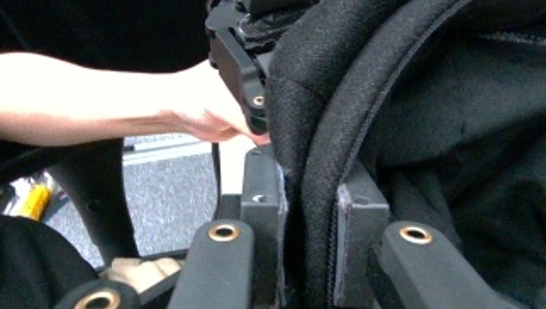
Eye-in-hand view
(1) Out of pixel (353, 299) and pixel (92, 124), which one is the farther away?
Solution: pixel (92, 124)
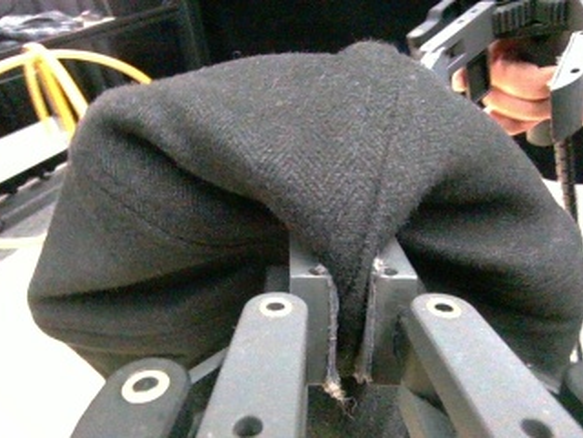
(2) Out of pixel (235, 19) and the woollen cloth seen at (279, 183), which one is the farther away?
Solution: pixel (235, 19)
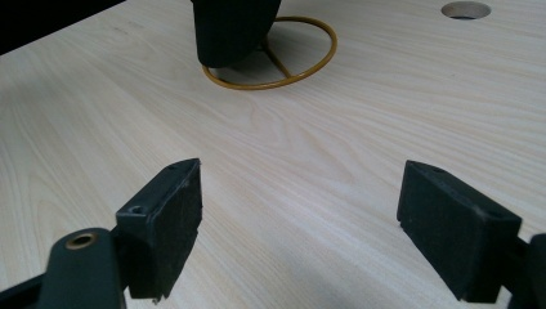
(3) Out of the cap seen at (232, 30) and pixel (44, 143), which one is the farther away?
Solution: pixel (44, 143)
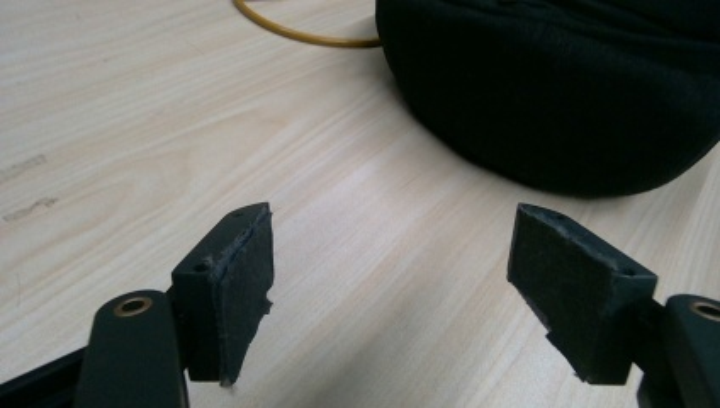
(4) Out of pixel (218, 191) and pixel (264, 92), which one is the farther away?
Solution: pixel (264, 92)
